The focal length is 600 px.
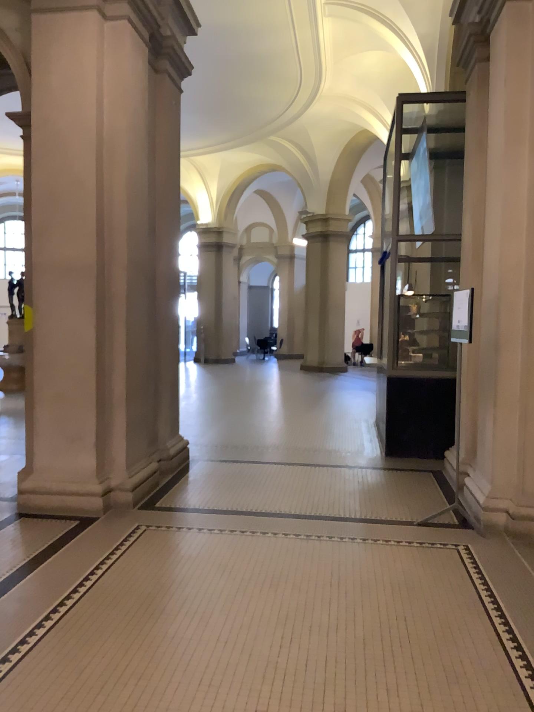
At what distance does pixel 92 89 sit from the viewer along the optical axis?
15.5 feet

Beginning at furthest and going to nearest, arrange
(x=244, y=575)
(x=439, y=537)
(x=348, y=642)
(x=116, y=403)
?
(x=116, y=403) > (x=439, y=537) > (x=244, y=575) > (x=348, y=642)

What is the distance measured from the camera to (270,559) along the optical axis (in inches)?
153

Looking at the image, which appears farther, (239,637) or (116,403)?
(116,403)

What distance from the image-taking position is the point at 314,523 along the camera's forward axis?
14.9 feet

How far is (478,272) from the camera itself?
475 cm

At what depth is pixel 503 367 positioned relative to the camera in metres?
4.44

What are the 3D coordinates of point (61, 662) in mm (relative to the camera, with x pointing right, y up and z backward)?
(-916, -1404, -2674)

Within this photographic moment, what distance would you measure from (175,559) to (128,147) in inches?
127

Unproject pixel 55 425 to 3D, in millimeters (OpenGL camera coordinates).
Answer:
(-1694, -623, -4812)

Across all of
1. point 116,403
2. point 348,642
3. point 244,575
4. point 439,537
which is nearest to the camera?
point 348,642

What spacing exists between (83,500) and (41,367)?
3.64 feet

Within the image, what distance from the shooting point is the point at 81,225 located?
4.80 meters

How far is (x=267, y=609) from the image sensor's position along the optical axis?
3211 millimetres

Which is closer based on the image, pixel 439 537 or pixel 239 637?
pixel 239 637

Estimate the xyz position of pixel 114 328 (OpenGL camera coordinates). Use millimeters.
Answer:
(-1248, 164, -4910)

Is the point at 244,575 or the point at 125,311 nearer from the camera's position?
the point at 244,575

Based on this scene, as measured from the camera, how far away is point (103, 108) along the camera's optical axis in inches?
188

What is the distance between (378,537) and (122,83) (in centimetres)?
403

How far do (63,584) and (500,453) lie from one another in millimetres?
3153

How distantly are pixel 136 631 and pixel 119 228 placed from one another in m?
3.11

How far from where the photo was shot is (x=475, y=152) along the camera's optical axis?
481 cm

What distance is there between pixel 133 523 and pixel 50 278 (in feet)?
6.62
